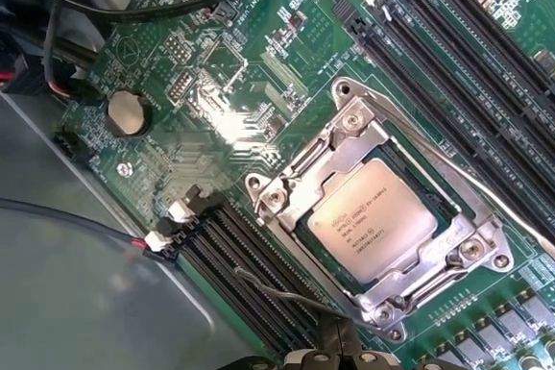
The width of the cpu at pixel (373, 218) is 1.7 in.
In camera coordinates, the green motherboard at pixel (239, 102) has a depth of 6.6 in.
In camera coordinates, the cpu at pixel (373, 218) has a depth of 6.2 in.
